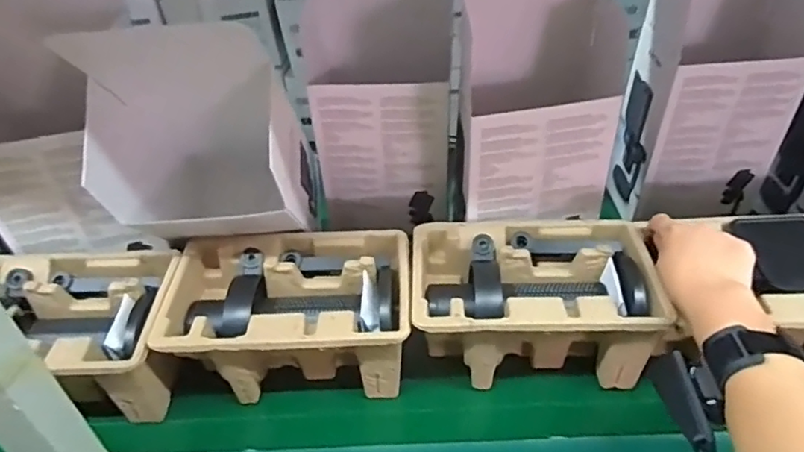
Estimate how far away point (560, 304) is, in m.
0.51
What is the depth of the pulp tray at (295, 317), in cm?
55.4
